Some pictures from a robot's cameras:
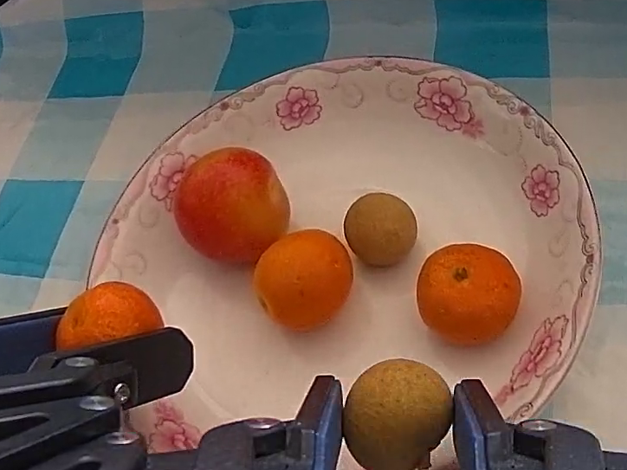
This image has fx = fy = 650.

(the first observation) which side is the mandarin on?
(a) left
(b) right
(b) right
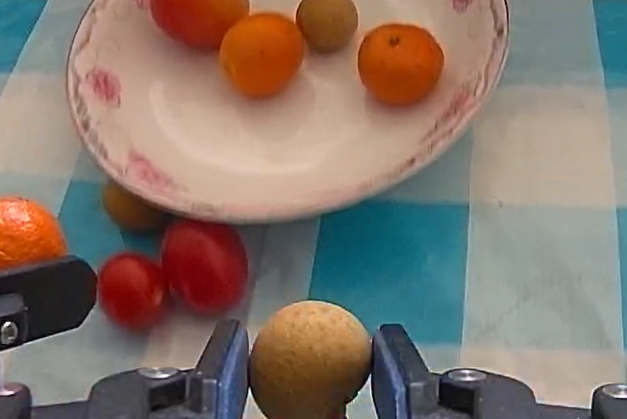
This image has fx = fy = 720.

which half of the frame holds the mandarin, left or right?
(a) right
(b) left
(b) left
